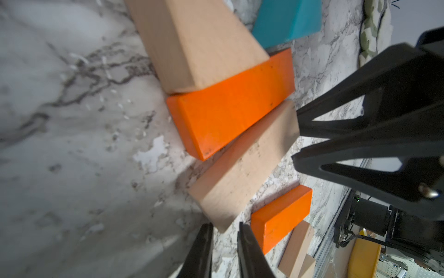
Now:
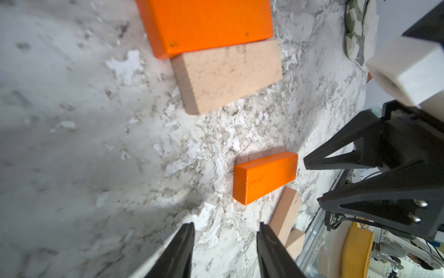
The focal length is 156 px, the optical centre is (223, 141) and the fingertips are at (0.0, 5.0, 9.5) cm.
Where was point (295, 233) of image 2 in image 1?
[307, 262]
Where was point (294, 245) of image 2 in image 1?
[306, 273]
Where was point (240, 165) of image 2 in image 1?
[257, 215]
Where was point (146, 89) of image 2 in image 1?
[170, 169]
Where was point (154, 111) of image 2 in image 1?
[177, 188]
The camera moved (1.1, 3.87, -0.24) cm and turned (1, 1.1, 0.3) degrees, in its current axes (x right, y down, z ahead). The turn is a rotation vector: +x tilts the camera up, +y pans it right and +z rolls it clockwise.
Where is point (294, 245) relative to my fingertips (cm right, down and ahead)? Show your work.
Match in image 1: (306, 273)
Lens distortion: small
Without the rotation = (306, 273) rotated by (-1, -1.1, -0.3) degrees = (304, 276)
Shift in y = 276 - 245 = 31 px
Pixels from centre = 276 - 141 = 135 px
Depth = (focal length * move down - pixels from centre * move ahead) / shift = (156 * 3.87 - 135 * (-0.24)) / 31 = (603.72 - (-32.4)) / 31 = 636.12 / 31 = 20.5 cm
Right of the camera: about 9.3 cm
Down from the camera: about 12.7 cm
Offset = (right, down, depth) - fingertips = (9.3, 12.7, 20.5) - (0.0, 5.0, 9.5) = (9.3, 7.7, 11.0) cm
Would the fingertips close on that exact spot? no
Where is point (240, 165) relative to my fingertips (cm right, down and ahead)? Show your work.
Match in image 1: (257, 215)
Lens distortion: small
Without the rotation = (257, 215) rotated by (-1, -1.1, -0.3) degrees = (255, 218)
Shift in y = 218 - 165 = 53 px
Pixels from centre = 218 - 141 = 77 px
Depth = (focal length * move down - pixels from centre * move ahead) / shift = (156 * 3.87 - 77 * (-0.24)) / 53 = (603.72 - (-18.48)) / 53 = 622.2 / 53 = 11.7 cm
Right of the camera = (x - centre x) * depth / focal length = (240 - 223) * 11.7 / 156 = 1.3 cm
Down from the camera = (y - centre y) * depth / focal length = (165 - 141) * 11.7 / 156 = 1.8 cm
Offset = (right, down, depth) - fingertips = (1.3, 1.8, 11.7) - (0.0, 5.0, 9.5) = (1.3, -3.2, 2.2) cm
Would the fingertips close on that exact spot? no
